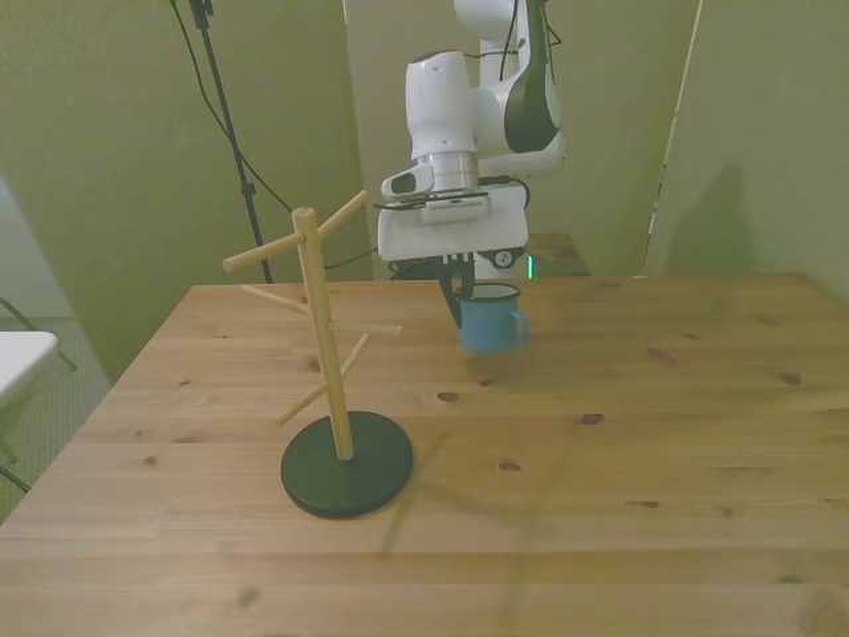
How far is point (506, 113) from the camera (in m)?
0.673
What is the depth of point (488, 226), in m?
0.684
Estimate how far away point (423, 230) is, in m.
0.679
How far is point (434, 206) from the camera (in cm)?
67.1
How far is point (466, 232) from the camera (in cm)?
68.3
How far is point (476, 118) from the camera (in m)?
0.694
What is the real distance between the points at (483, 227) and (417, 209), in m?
0.090
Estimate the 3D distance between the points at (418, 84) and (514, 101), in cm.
12.5
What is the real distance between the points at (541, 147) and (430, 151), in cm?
15.9
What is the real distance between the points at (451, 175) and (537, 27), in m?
0.256
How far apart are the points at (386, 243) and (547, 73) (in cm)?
30.7
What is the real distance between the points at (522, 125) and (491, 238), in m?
0.147
